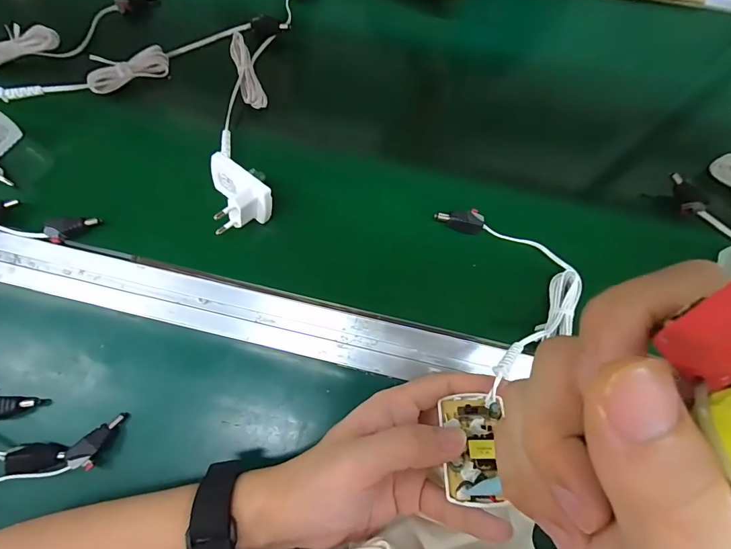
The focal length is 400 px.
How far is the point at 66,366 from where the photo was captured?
0.945ft

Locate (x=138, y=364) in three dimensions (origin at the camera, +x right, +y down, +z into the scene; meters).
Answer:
(-0.173, 0.069, 0.296)

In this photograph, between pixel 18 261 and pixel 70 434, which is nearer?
pixel 70 434

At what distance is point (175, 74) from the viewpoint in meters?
0.390

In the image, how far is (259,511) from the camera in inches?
8.58

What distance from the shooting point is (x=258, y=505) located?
0.721 feet

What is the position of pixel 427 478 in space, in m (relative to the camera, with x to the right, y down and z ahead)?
(0.038, 0.125, 0.244)

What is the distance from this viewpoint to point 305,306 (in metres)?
0.320

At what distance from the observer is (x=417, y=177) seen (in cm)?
52.9

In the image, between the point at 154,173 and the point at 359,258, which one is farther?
the point at 359,258

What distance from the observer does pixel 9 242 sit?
1.052ft

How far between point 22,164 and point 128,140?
9.5cm

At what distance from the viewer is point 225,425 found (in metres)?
0.294

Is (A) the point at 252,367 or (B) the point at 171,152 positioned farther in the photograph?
(B) the point at 171,152

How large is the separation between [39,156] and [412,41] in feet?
2.741

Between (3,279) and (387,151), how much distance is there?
87.3 cm

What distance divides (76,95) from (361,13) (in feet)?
2.348

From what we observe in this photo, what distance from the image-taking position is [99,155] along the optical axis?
0.400 m

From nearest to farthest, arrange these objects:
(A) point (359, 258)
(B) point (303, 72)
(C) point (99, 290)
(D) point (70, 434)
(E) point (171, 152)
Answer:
(D) point (70, 434)
(C) point (99, 290)
(E) point (171, 152)
(A) point (359, 258)
(B) point (303, 72)

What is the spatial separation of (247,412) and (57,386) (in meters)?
0.141

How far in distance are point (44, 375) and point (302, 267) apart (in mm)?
271

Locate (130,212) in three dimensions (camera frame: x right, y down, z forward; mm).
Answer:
(-233, -61, 383)

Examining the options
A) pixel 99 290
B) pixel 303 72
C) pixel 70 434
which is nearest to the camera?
pixel 70 434
